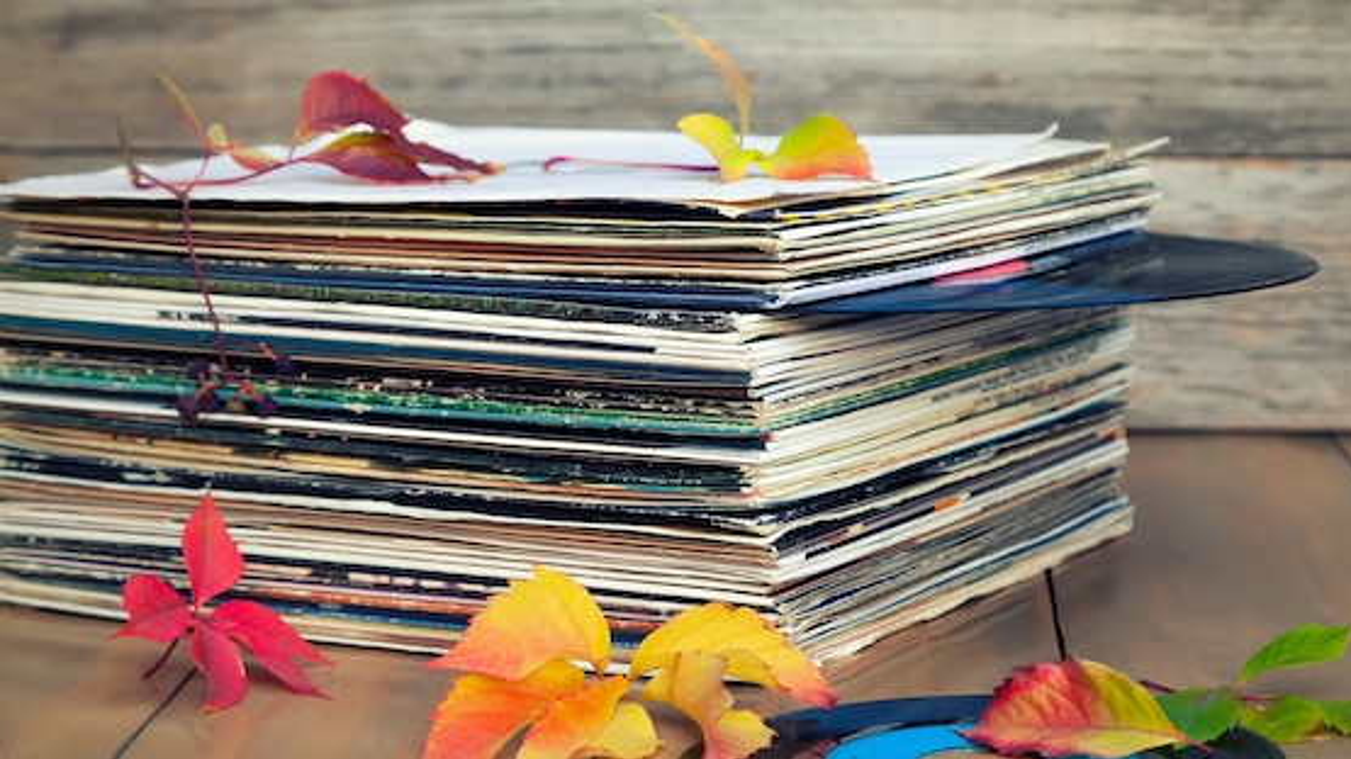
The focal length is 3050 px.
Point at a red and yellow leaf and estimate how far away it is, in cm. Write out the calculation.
Pixel: (1074, 713)
Endpoints: (984, 711), (1189, 740)
Size in pixels = sqrt((1189 - 984)^2 + (740 - 711)^2) = 207 px
True size ≈ 6.1 cm
Distance = focal length * true size / size in pixels = 3050 * 6.1 / 207 = 89.9 cm
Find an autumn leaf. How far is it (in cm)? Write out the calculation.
Pixel: (597, 709)
Endpoints: (436, 709), (816, 670)
Size in pixels = sqrt((816 - 436)^2 + (709 - 670)^2) = 382 px
True size ≈ 11.6 cm
Distance = focal length * true size / size in pixels = 3050 * 11.6 / 382 = 92.6 cm
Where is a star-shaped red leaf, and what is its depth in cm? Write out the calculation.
Pixel: (220, 621)
Endpoints: (149, 575), (320, 696)
Size in pixels = sqrt((320 - 149)^2 + (696 - 575)^2) = 209 px
True size ≈ 6.7 cm
Distance = focal length * true size / size in pixels = 3050 * 6.7 / 209 = 97.8 cm
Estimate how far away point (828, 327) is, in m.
0.964
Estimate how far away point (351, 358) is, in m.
0.991
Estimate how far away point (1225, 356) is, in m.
1.360
